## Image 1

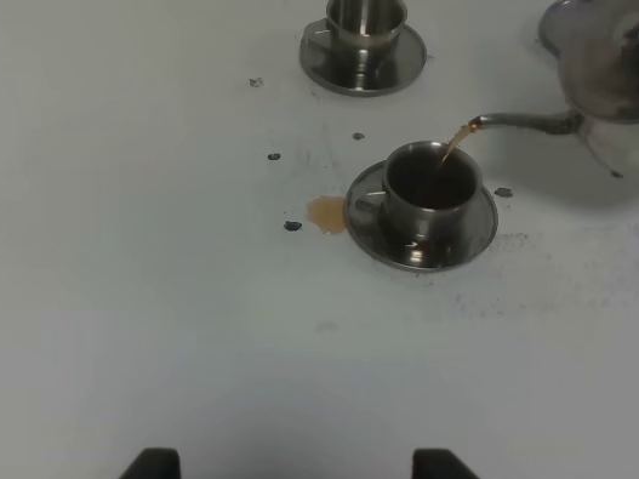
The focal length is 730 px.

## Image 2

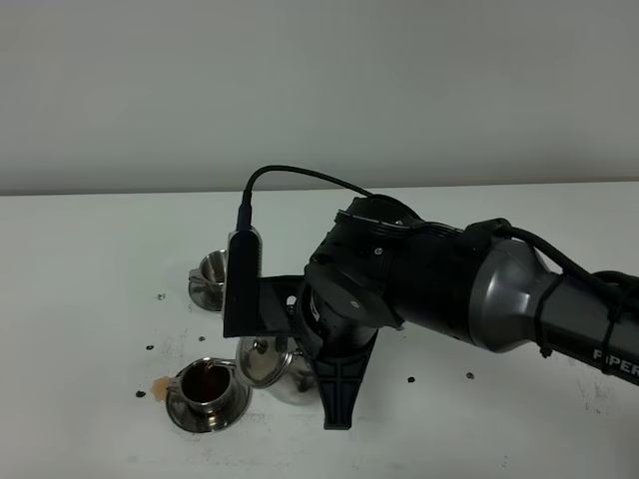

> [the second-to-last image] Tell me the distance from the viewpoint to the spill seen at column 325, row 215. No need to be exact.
46 centimeters from the camera.
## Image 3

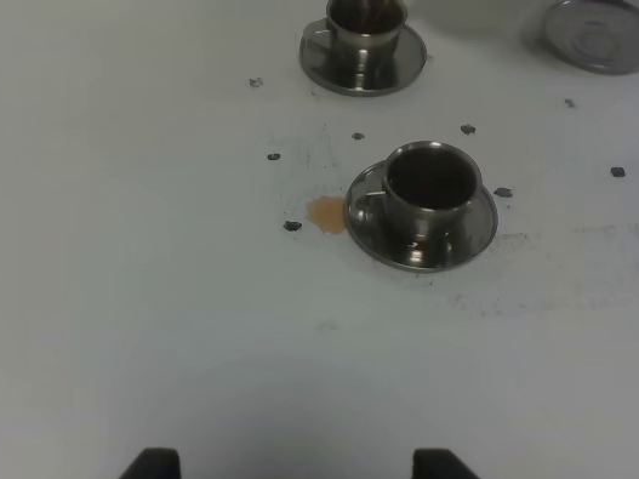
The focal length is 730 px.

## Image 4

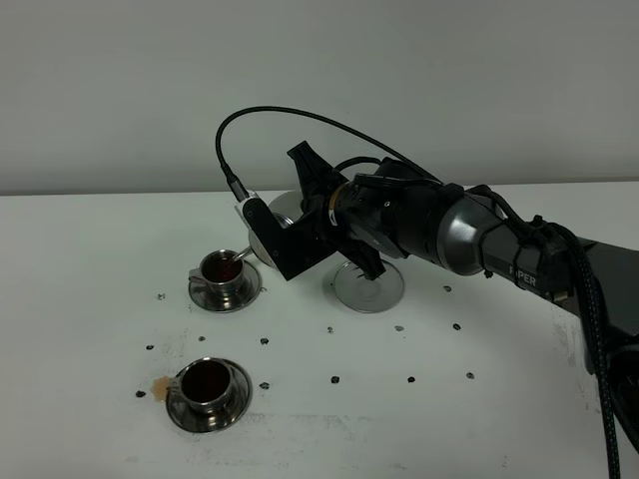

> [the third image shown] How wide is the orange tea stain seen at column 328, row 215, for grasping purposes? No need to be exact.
roughly 2 centimeters
